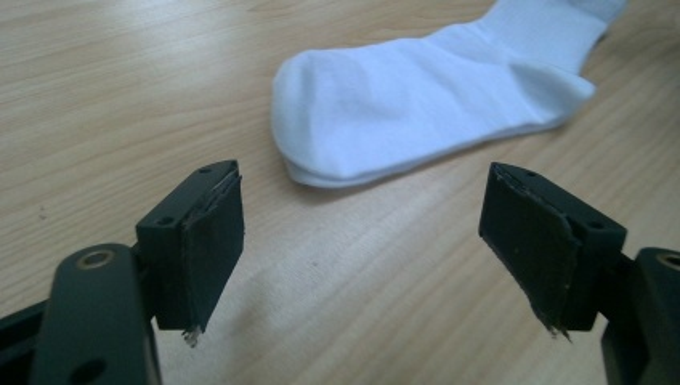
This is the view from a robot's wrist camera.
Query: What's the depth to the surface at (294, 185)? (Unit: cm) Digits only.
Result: 16.2
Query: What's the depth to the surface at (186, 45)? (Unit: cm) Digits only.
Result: 19.8
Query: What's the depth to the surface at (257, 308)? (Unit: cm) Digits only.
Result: 13.2
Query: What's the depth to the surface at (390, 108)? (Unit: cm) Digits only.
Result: 18.4
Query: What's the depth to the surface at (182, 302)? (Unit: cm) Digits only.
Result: 7.4
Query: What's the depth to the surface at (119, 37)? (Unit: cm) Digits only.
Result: 19.3
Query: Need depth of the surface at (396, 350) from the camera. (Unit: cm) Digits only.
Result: 13.2
